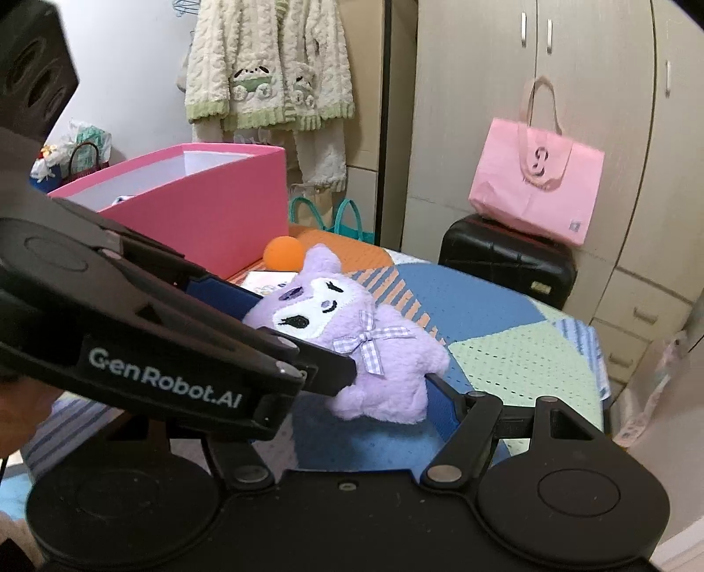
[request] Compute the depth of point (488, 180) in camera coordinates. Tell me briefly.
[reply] 71.2 centimeters from the camera.
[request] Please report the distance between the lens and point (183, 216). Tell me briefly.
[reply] About 23.1 centimeters.
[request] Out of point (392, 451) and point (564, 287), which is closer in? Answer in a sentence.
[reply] That's point (392, 451).
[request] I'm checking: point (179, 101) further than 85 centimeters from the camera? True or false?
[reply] true
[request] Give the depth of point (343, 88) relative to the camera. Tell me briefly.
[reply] Close to 89.6 centimeters.
